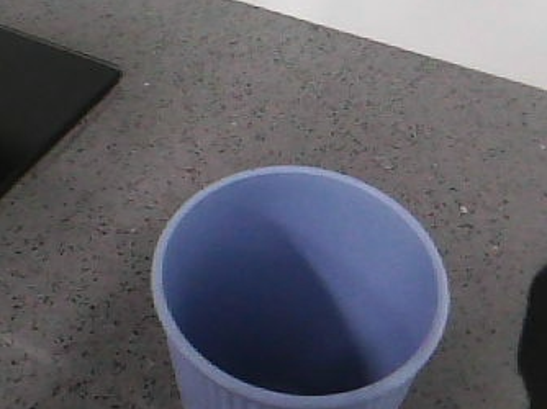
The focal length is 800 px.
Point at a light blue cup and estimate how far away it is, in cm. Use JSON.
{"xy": [302, 287], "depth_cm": 28.2}
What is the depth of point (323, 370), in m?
0.30
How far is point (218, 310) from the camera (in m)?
0.27
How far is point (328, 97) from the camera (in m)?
0.46
